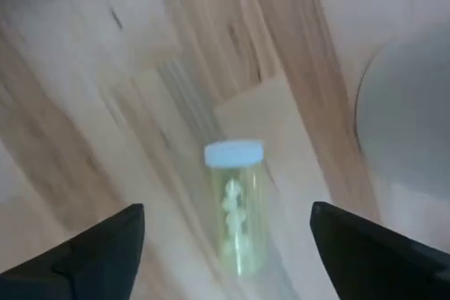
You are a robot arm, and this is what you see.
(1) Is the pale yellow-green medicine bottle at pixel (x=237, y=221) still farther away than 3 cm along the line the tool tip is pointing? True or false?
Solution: True.
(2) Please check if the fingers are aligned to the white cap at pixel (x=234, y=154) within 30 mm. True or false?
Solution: True.
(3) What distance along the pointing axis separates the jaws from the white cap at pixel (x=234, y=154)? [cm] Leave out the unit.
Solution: 4.2
